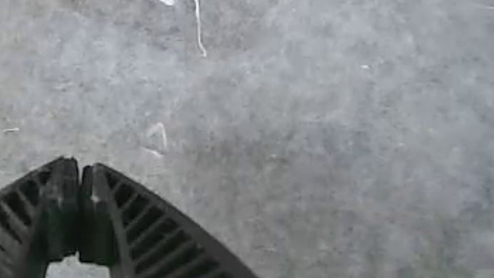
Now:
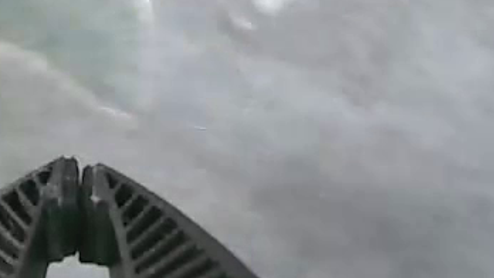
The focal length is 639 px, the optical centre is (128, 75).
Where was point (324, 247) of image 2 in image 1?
hidden
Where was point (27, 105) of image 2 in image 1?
out of view
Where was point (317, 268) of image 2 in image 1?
hidden
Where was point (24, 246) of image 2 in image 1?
on the gripper
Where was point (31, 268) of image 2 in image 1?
on the gripper
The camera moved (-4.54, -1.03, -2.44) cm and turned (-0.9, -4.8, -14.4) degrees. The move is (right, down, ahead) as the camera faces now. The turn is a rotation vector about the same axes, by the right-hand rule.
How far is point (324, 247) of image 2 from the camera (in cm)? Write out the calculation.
In image 1: hidden, so can't triangulate
Estimated depth: about 19.3 cm
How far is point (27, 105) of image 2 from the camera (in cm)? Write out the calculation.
In image 1: out of view, so can't triangulate
Estimated depth: about 22.0 cm
